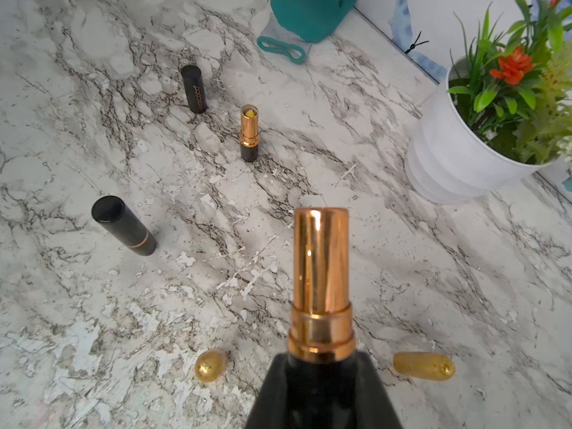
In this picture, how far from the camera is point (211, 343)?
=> 244 millimetres
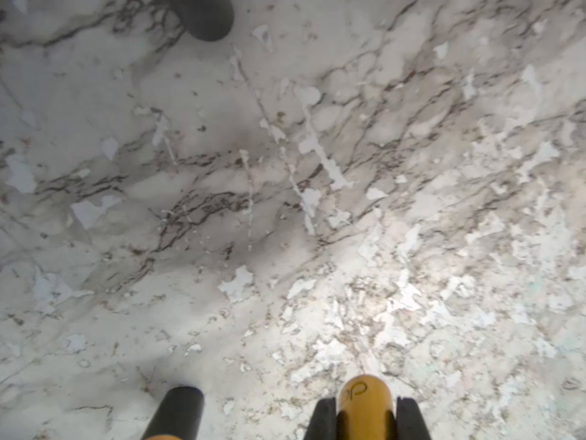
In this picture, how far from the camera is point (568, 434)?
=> 170 millimetres
